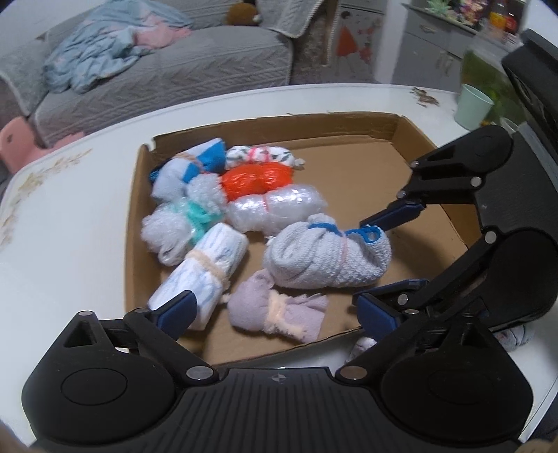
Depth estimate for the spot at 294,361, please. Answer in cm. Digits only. 16.6
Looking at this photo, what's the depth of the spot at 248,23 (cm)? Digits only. 99.6
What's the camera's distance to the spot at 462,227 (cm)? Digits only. 22.4
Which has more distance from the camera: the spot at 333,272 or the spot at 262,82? spot at 262,82
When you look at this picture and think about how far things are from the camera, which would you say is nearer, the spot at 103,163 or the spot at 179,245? spot at 179,245
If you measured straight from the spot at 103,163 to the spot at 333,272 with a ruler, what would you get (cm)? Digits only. 32.0
